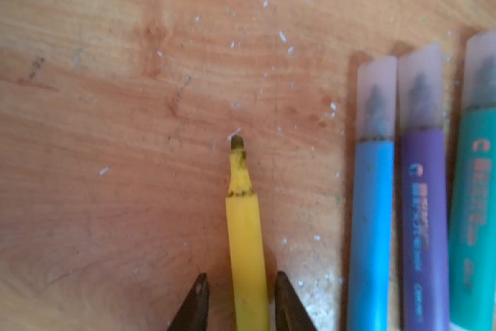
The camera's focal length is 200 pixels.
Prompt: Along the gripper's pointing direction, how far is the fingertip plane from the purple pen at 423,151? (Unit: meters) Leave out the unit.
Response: 0.022

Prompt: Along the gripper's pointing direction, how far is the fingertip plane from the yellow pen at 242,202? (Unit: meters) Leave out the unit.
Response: 0.010

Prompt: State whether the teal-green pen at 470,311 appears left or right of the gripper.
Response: right

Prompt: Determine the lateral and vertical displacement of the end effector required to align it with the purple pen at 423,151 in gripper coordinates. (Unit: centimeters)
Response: 8.5 to the right; 5.4 up

